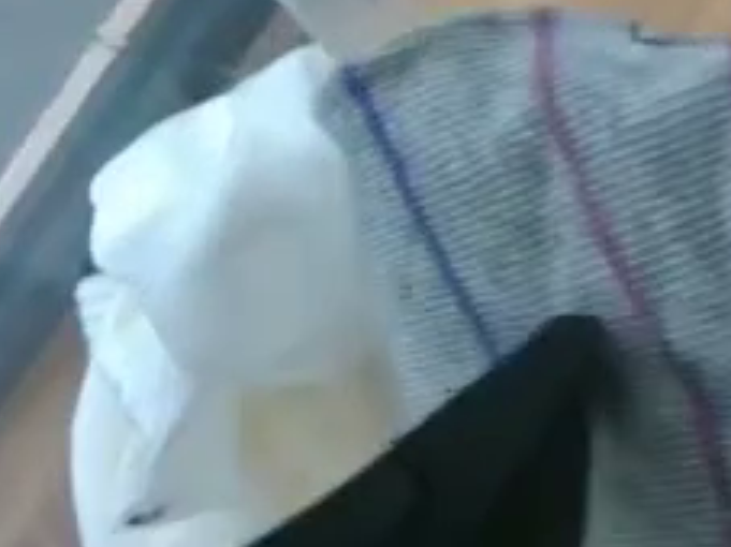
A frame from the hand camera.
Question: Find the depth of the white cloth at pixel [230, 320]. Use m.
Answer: 0.218 metres

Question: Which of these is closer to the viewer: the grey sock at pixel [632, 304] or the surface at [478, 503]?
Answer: The surface at [478, 503]

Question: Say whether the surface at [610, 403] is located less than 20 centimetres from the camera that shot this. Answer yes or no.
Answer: Yes

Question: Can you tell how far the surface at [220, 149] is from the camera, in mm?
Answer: 214 millimetres

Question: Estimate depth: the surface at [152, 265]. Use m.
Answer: 0.220 metres

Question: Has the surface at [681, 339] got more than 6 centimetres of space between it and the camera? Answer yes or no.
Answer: Yes

